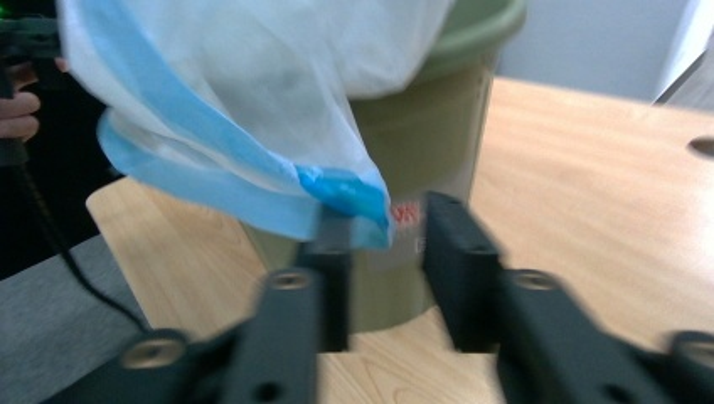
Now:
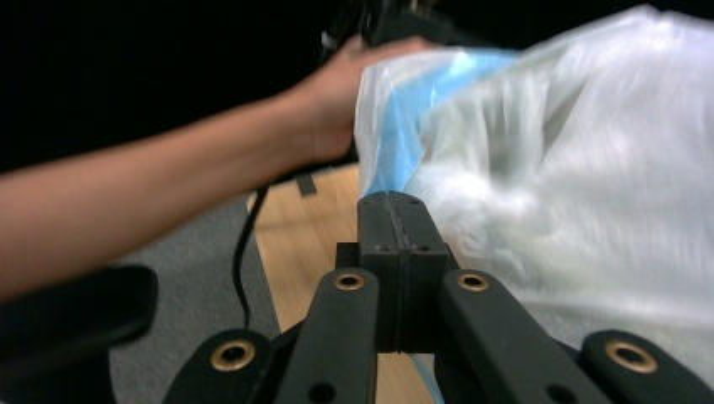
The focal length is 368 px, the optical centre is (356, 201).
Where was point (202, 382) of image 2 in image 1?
on the gripper
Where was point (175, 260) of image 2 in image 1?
[52, 323]
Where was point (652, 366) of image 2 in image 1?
on the gripper
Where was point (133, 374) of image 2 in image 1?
out of view
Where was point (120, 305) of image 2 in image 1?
out of view
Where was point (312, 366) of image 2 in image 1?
on the gripper
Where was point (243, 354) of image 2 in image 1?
on the gripper
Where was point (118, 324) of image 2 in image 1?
out of view
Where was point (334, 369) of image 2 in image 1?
on the gripper
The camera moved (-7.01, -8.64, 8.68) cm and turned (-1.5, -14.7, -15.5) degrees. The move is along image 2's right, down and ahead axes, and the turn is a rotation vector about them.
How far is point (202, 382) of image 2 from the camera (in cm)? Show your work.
Same point in image 1: it moves with the camera, so can't triangulate
Estimated depth ≈ 5.0 cm
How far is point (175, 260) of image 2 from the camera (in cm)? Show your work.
Same point in image 1: (52, 323)
Lens distortion: small
With the camera's turn undone = (52, 323) rotated by (1.5, 14.7, 15.5) degrees = (170, 234)
Disparity in y = 234 - 260 = -26 px
Pixels from centre = 234 - 201 = 33 px
Depth = (focal length × move down - pixels from centre × move ahead) / disparity = (368 × (-8.64) - 33 × 8.68) / (-26) = (-3179.52 - 286.44) / (-26) = -3465.96 / (-26) = 133.3 cm
